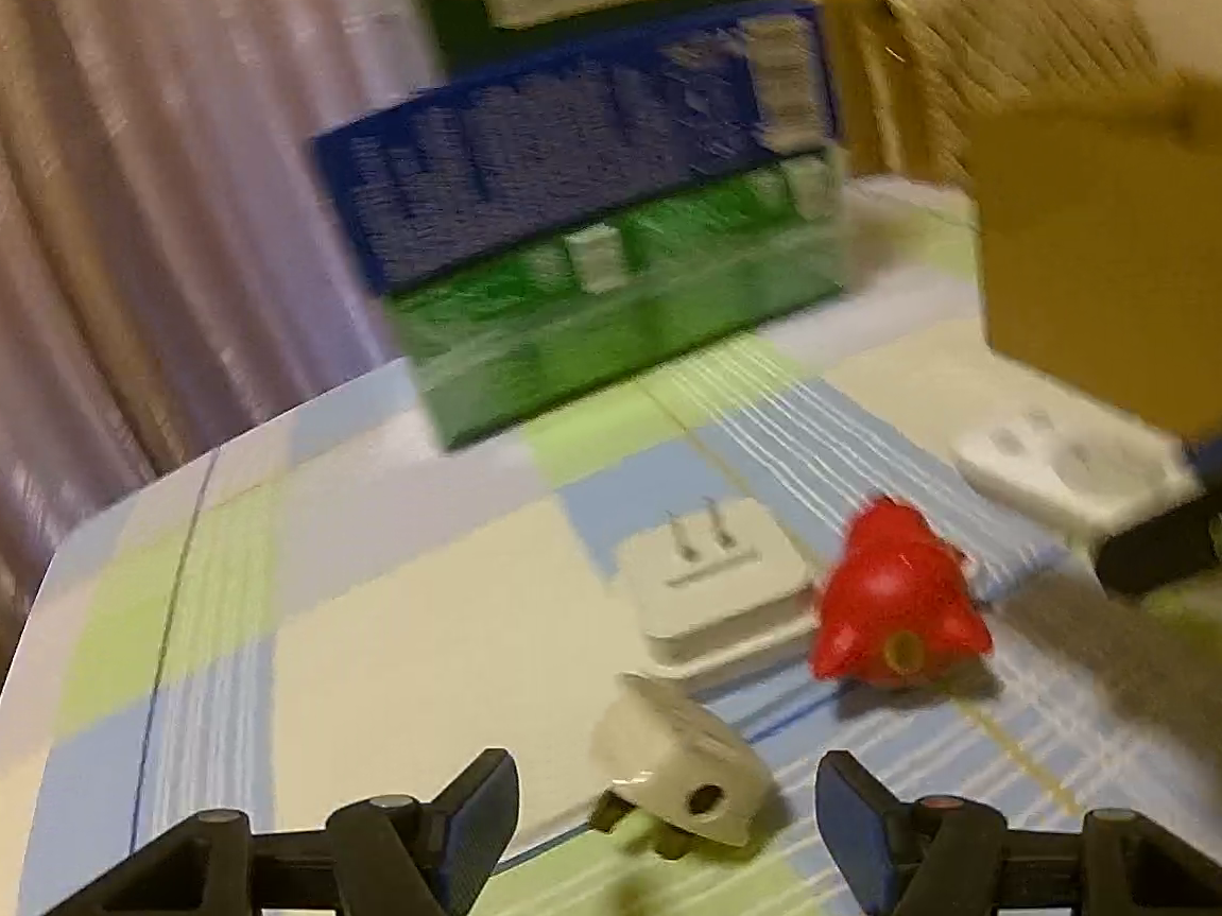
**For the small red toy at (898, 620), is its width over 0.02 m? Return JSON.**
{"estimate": true}

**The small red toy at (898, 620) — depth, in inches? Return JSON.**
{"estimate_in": 8.3}

